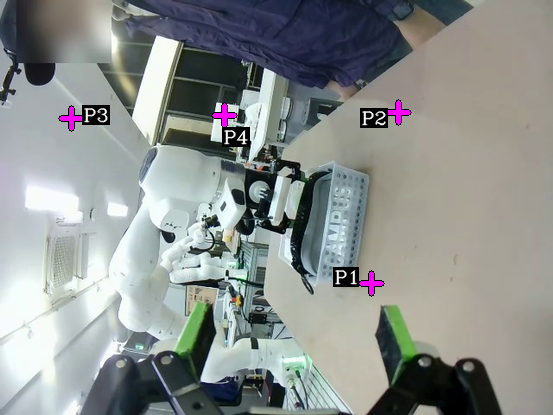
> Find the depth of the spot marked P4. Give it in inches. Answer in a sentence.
The spot marked P4 has a depth from the camera of 147.8 inches.
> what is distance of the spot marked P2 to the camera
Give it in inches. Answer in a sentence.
The camera sees the spot marked P2 at a depth of 18.0 inches.
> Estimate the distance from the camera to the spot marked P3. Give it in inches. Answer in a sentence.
From the lens, the spot marked P3 is about 85.0 inches away.
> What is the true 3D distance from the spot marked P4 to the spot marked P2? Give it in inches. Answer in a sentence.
A string stretched from the spot marked P4 to the spot marked P2 would measure 140.5 inches.
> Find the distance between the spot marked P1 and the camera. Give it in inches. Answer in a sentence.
In camera coordinates, the spot marked P1 has a depth of 18.8 inches.
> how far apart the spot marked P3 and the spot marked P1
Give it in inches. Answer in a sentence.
The distance separating the spot marked P3 and the spot marked P1 is roughly 105.6 inches.
